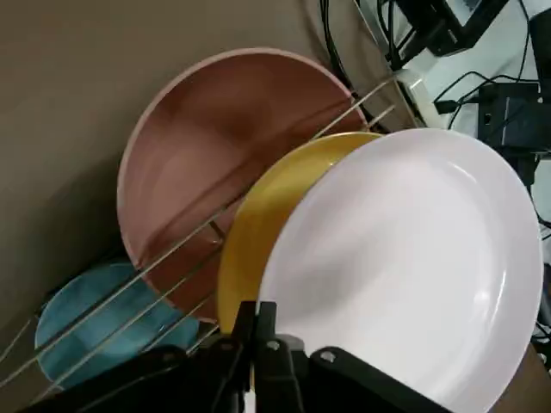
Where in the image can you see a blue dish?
[95, 319]

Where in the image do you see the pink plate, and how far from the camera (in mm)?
(232, 129), 313 mm

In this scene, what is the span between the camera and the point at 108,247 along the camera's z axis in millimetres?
323

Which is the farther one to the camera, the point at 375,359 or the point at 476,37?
the point at 476,37

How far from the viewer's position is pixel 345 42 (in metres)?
0.39

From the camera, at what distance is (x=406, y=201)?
0.18 metres

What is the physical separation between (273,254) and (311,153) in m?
0.08

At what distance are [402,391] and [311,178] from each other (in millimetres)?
145

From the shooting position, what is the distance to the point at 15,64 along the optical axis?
0.28m

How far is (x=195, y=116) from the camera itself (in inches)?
11.17

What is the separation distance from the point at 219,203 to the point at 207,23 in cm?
18.3

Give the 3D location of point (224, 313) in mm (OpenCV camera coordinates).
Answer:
(-29, 56, 183)

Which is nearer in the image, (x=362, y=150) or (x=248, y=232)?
(x=362, y=150)

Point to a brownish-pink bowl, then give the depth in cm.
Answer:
[216,163], 32.3 cm

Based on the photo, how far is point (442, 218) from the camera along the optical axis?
0.626 ft

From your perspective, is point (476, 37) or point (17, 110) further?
point (476, 37)

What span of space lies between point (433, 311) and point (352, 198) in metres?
0.09

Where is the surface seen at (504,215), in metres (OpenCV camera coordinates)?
(0.134, 0.003, 0.196)

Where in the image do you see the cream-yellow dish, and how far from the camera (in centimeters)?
[259,224], 19.8 centimeters

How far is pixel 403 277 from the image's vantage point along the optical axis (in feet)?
0.62

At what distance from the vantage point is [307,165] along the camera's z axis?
210 millimetres
